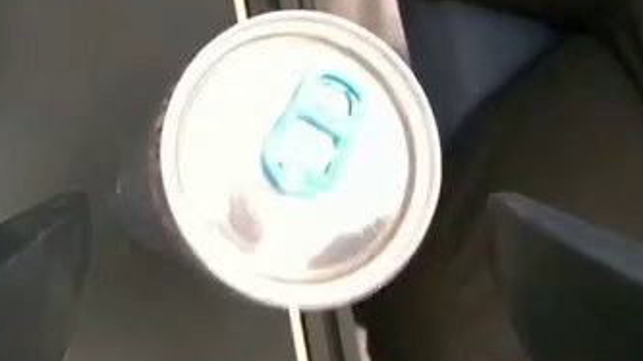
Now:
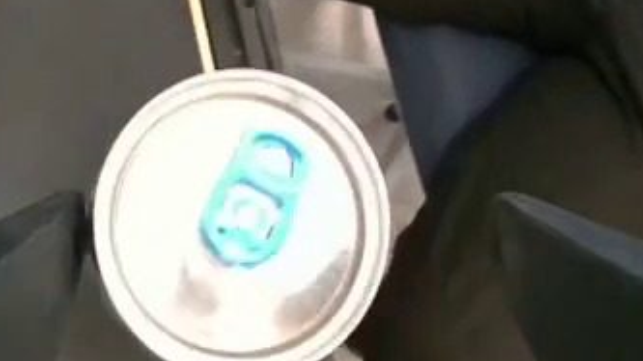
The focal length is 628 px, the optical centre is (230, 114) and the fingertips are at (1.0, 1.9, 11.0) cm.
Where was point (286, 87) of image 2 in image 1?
[348, 31]
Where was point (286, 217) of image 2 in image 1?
[343, 154]
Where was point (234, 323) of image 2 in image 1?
[283, 251]
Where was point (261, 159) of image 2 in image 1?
[321, 98]
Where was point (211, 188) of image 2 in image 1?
[273, 122]
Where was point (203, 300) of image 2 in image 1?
[254, 228]
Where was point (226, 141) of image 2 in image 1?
[289, 78]
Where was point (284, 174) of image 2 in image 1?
[343, 114]
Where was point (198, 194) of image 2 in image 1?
[260, 126]
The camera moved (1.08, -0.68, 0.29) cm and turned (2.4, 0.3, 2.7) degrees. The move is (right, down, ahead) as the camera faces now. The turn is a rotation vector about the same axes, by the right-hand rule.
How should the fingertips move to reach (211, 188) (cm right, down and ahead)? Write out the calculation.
In image 1: (273, 122)
Lens distortion: small
Corrected for the turn = (273, 122) rotated by (-2.4, -0.3, -2.7) degrees = (271, 146)
Shift in x = 271 - 211 = 60 px
Pixels from centre = 271 - 230 = 41 px
Depth = (focal length * move right - pixels from centre * move ahead) / shift = (628 * 1.08 - 41 * 0.29) / 60 = (678.24 - 11.89) / 60 = 666.35 / 60 = 11.1 cm
Right of the camera = (x - centre x) * depth / focal length = (211 - 230) * 11.1 / 628 = -0.3 cm
Down from the camera = (y - centre y) * depth / focal length = (188 - 114) * 11.1 / 628 = 1.3 cm
From the fingertips = (right, down, depth) - fingertips = (-0.3, 1.3, 11.1) - (1.0, 1.9, 11.0) = (-1.3, -0.6, 0.1) cm
If I closed now, would that point be between the fingertips? yes
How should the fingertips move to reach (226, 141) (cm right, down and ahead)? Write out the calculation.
In image 1: (289, 78)
Lens distortion: small
Corrected for the turn = (289, 78) rotated by (-2.4, -0.3, -2.7) degrees = (284, 102)
Shift in x = 284 - 226 = 58 px
Pixels from centre = 284 - 230 = 54 px
Depth = (focal length * move right - pixels from centre * move ahead) / shift = (628 * 1.08 - 54 * 0.29) / 58 = (678.24 - 15.66) / 58 = 662.58 / 58 = 11.4 cm
Right of the camera = (x - centre x) * depth / focal length = (226 - 230) * 11.4 / 628 = -0.1 cm
Down from the camera = (y - centre y) * depth / focal length = (141 - 114) * 11.4 / 628 = 0.5 cm
From the fingertips = (right, down, depth) - fingertips = (-0.1, 0.5, 11.4) - (1.0, 1.9, 11.0) = (-1.1, -1.4, 0.4) cm
If I closed now, would that point be between the fingertips? maybe
